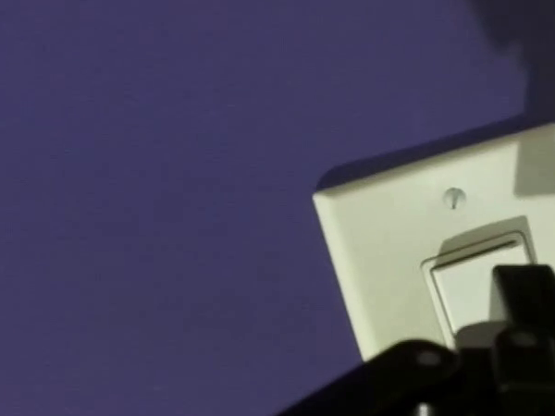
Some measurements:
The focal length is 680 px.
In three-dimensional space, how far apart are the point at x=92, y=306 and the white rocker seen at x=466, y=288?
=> Approximately 11.0 centimeters
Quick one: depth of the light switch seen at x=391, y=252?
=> Approximately 20.2 centimeters
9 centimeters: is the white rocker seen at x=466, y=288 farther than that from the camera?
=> Yep
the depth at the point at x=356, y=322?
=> Approximately 20.1 centimeters
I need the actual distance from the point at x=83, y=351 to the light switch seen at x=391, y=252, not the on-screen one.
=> Approximately 9.4 centimeters
